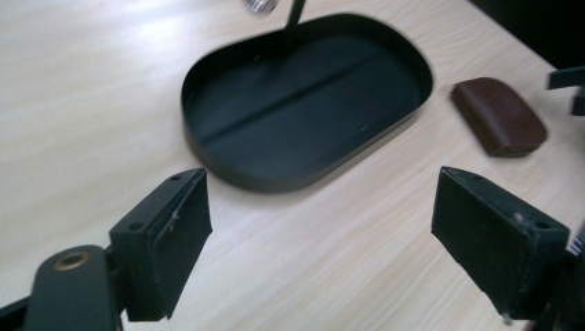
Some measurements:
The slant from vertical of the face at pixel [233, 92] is 90°.
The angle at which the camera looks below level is 57°.
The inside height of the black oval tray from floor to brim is 2.7 centimeters.
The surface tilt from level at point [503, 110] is 2°.
